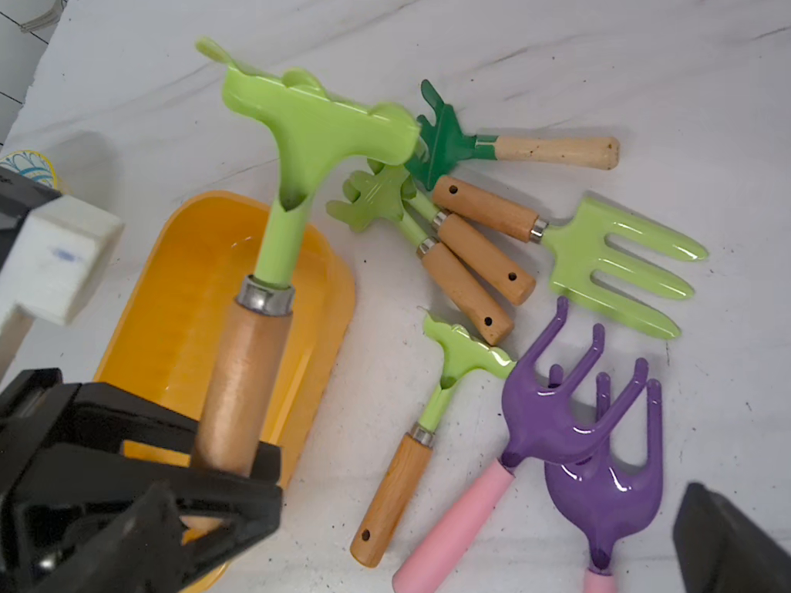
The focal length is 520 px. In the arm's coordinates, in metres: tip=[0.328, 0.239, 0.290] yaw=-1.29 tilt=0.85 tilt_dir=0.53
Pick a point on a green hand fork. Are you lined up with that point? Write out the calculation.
Green hand fork: pixel (466, 355)
Where the gripper would land if lowered straight down: (545, 456)
Error right in the image ≈ -0.052 m
Error up in the image ≈ 0.061 m
Image right, in the arm's axes = (cos(yaw), sin(yaw)) = (cos(-1.29), sin(-1.29)) = (0.277, -0.961)
Image up, in the arm's axes = (-sin(yaw), cos(yaw)) = (0.961, 0.277)
Move = error right * image right + error up * image up = -0.052 * (0.277, -0.961) + 0.061 * (0.961, 0.277) = (0.044, 0.067) m
Target = tip + move = (0.328, 0.239) + (0.044, 0.067) = (0.372, 0.306) m
Length of the move = sqrt(0.044^2 + 0.067^2) = 0.080 m
Lined up (within 0.02 m)? 0.080 >= 0.02, so no
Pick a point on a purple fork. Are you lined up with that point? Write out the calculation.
Purple fork: pixel (548, 435)
Where the gripper would land if lowered straight down: (545, 456)
Error right in the image ≈ 0.002 m
Error up in the image ≈ 0.012 m
Image right, in the arm's axes = (cos(yaw), sin(yaw)) = (cos(-1.29), sin(-1.29)) = (0.277, -0.961)
Image up, in the arm's axes = (-sin(yaw), cos(yaw)) = (0.961, 0.277)
Move = error right * image right + error up * image up = 0.002 * (0.277, -0.961) + 0.012 * (0.961, 0.277) = (0.012, 0.001) m
Target = tip + move = (0.328, 0.239) + (0.012, 0.001) = (0.340, 0.240) m
Length of the move = sqrt(0.012^2 + 0.001^2) = 0.012 m
Lined up (within 0.02 m)? 0.012 < 0.02, so yes
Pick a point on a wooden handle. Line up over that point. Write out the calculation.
Wooden handle: pixel (404, 473)
Where the gripper would land if lowered straight down: (545, 456)
Error right in the image ≈ -0.094 m
Error up in the image ≈ -0.012 m
Image right, in the arm's axes = (cos(yaw), sin(yaw)) = (cos(-1.29), sin(-1.29)) = (0.277, -0.961)
Image up, in the arm's axes = (-sin(yaw), cos(yaw)) = (0.961, 0.277)
Move = error right * image right + error up * image up = -0.094 * (0.277, -0.961) + (-0.012) * (0.961, 0.277) = (-0.038, 0.087) m
Target = tip + move = (0.328, 0.239) + (-0.038, 0.087) = (0.290, 0.326) m
Length of the move = sqrt((-0.038)^2 + 0.087^2) = 0.095 m
Lined up before moving (within 0.02 m)? 0.095 >= 0.02, so no
